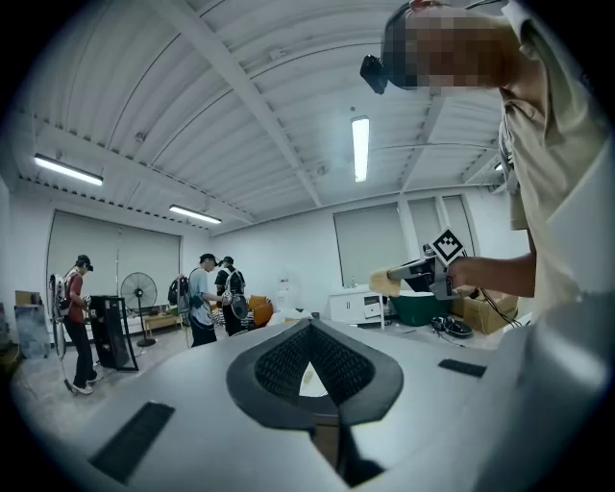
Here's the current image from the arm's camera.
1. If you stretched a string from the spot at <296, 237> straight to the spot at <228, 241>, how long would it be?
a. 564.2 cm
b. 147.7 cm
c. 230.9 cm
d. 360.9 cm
c
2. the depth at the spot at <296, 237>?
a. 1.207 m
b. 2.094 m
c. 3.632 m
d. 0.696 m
c
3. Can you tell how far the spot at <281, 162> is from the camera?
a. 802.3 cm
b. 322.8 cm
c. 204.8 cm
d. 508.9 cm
c
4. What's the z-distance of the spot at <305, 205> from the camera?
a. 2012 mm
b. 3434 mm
b
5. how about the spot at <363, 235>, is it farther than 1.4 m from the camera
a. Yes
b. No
a
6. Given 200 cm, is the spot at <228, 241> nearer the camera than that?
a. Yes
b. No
b
